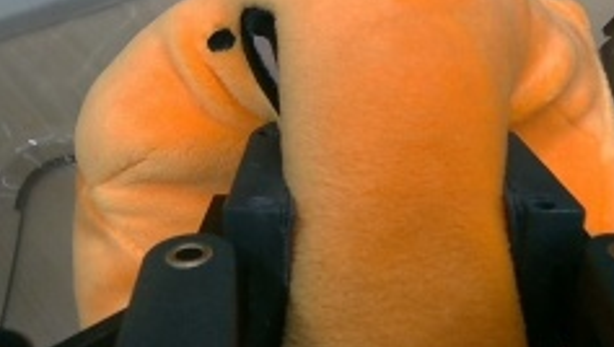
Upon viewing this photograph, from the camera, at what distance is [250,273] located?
0.08 metres

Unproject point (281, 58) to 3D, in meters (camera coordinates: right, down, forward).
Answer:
(-0.004, -0.018, 0.088)

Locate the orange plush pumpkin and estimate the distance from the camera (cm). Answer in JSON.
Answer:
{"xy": [366, 102], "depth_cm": 7.9}

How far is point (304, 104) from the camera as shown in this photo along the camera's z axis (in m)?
0.08

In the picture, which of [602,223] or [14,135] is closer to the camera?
[602,223]

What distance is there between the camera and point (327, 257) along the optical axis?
7.7 centimetres

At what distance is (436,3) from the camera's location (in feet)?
0.27

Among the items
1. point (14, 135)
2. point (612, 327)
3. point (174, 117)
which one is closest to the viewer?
point (612, 327)

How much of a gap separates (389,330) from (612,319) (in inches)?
1.05

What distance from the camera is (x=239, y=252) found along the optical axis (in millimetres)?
78

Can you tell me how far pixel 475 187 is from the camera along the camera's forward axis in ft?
0.26

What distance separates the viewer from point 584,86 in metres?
0.12

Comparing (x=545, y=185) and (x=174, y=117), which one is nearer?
(x=545, y=185)

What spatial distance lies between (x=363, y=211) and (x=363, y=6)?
3.1 cm

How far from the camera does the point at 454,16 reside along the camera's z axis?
8.4cm

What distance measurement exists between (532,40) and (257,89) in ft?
0.18

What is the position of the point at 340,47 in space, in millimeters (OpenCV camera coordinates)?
(5, -18, 81)
